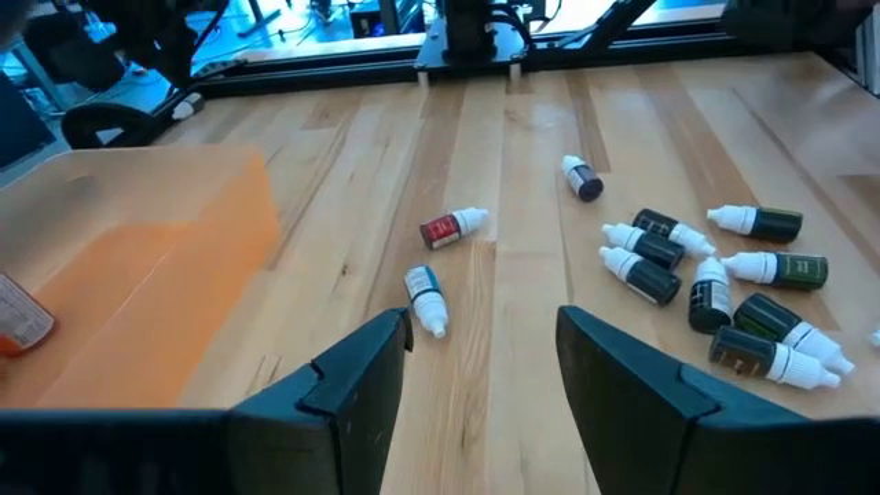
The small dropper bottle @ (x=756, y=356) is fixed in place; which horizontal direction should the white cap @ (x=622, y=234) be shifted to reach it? right
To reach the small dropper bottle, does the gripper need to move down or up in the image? down
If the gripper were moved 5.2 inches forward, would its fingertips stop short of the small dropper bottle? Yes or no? no
